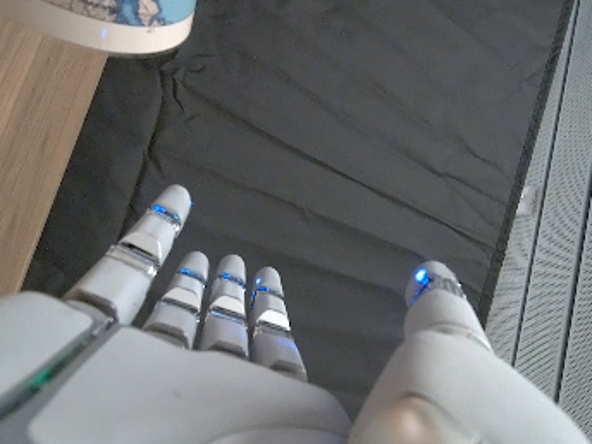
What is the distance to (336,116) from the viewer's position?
746 millimetres

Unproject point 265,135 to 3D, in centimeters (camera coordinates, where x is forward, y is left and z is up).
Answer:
(68.0, 5.2, 13.7)

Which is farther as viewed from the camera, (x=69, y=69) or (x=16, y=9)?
(x=69, y=69)

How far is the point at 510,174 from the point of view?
2.935 ft

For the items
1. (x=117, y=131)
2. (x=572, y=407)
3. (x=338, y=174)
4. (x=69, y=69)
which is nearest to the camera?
(x=69, y=69)

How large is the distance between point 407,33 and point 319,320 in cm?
56.7

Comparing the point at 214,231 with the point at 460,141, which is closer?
the point at 214,231

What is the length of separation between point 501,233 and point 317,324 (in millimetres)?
498

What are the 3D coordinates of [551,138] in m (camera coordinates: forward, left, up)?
(1.718, -1.133, 0.336)

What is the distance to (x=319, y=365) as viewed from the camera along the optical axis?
69.6cm

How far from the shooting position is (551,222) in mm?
1576

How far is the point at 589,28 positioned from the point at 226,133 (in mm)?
1861

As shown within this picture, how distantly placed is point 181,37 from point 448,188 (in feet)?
2.407

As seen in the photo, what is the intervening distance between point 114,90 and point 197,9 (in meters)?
0.187

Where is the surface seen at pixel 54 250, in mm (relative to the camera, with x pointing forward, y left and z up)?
(523, 330, -37)

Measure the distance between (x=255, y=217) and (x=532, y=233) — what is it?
1.457 m

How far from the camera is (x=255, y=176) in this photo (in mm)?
667

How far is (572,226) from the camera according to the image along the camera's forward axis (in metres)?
1.489

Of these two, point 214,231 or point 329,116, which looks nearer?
point 214,231

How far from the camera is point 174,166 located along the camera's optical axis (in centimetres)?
60.7

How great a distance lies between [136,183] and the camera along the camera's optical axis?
57.9 centimetres

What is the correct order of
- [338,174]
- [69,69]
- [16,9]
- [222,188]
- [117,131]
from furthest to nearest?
[338,174], [222,188], [117,131], [69,69], [16,9]

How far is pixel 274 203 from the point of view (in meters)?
0.679
